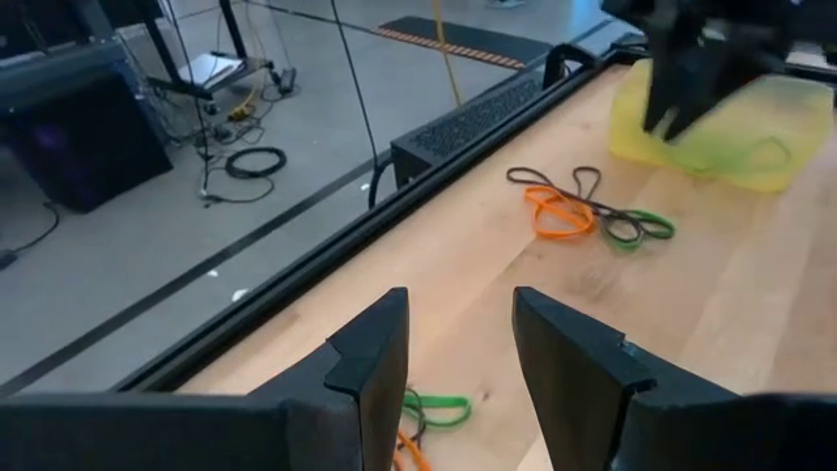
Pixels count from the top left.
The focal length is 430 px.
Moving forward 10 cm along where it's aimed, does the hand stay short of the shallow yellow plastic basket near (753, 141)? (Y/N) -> Y
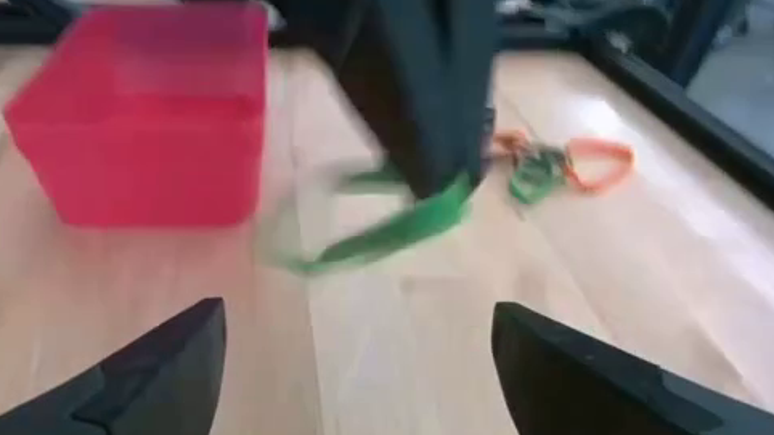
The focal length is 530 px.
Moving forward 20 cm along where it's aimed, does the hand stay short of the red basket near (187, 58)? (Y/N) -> Y
